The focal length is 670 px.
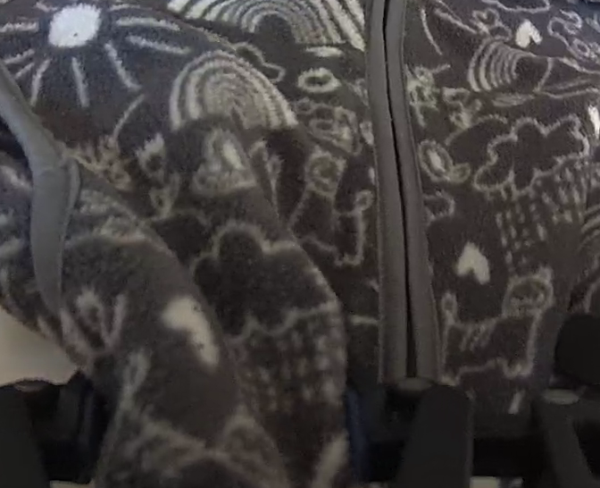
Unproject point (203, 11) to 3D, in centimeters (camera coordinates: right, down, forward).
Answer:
(-3.1, -7.6, 20.6)

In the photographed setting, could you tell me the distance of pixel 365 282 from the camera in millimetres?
175

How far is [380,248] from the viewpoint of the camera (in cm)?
18.0

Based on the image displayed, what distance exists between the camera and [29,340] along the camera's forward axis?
155mm

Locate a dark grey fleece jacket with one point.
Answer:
[260, 50]

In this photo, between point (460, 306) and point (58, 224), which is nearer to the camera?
point (58, 224)

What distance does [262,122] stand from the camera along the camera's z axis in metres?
0.165

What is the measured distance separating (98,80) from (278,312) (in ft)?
0.252

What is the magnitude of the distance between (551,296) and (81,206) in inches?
5.31

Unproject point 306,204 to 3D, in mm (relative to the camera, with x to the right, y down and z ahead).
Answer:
(2, -10, 177)

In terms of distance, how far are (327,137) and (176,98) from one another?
5.1 cm

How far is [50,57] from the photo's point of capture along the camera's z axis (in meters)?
0.164

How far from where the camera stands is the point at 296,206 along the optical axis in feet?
0.572

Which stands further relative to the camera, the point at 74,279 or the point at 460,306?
the point at 460,306

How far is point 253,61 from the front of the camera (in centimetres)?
20.3

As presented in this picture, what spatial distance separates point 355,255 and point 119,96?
74mm

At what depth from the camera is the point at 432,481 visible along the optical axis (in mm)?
75
